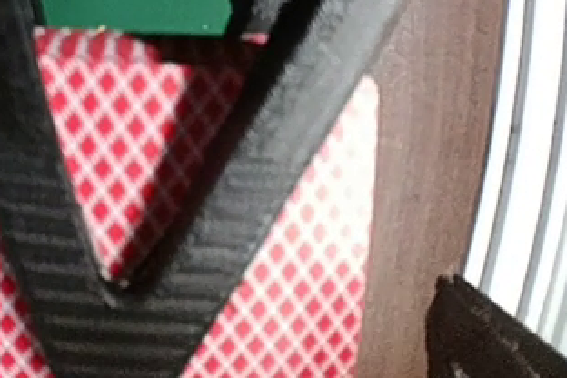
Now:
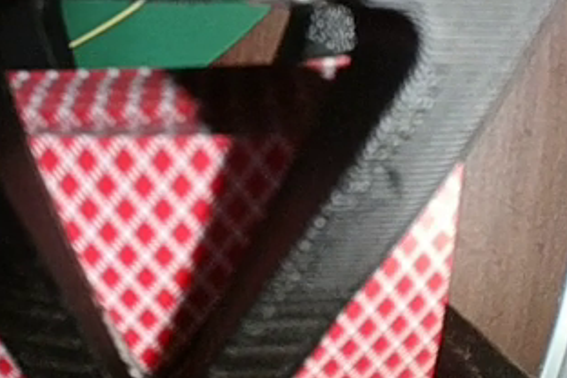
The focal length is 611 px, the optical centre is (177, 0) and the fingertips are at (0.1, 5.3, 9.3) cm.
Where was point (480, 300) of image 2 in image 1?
[365, 347]
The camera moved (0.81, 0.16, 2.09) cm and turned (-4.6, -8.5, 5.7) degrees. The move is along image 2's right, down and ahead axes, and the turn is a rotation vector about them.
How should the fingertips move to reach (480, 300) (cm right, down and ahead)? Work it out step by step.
Same point in image 1: (365, 347)
Lens distortion: significant, but it mostly cancels in the depth
Without the rotation = (365, 347) rotated by (4.6, 8.5, -5.7) degrees = (492, 279)
Shift in y = 279 − 300 = -21 px
Pixels from centre = 279 − 0 = 279 px
Depth = (focal length × move down − pixels from centre × move ahead) ÷ shift = (611 × 0.16 − 279 × 2.09) ÷ (-21) = (97.76 − 583.11) ÷ (-21) = -485.35 ÷ (-21) = 23.1 cm
Right of the camera ≈ 13.8 cm
Down from the camera ≈ 13.6 cm
From the fingertips = (right, down, depth) − fingertips = (13.8, 13.6, 23.1) − (0.1, 5.3, 9.3) = (13.7, 8.3, 13.8) cm
Between the fingers? no
